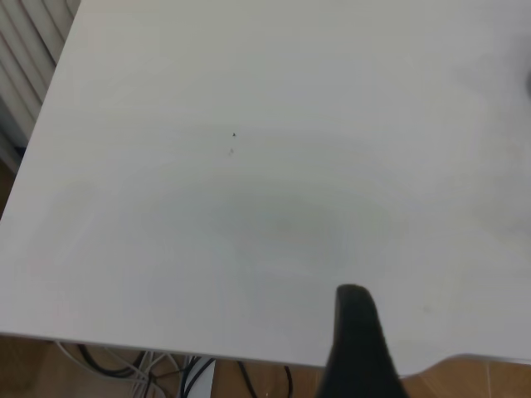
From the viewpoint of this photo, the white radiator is 70.0 cm away.
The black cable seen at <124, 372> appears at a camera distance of 120.1 cm.
